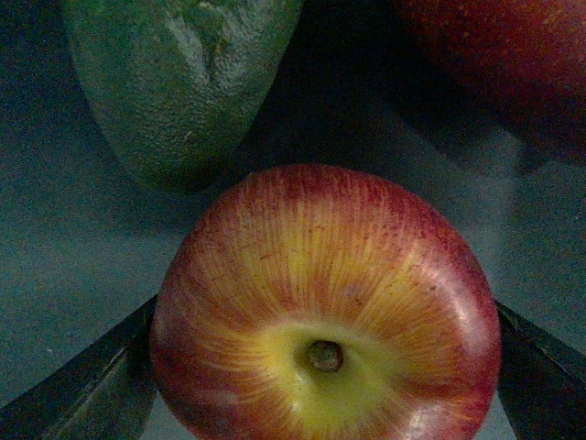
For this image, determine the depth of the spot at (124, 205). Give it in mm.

125

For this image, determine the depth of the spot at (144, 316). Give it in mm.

84

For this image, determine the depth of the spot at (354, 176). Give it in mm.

72

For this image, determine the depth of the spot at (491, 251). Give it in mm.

135

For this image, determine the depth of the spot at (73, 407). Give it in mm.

61

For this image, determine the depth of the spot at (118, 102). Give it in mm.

77

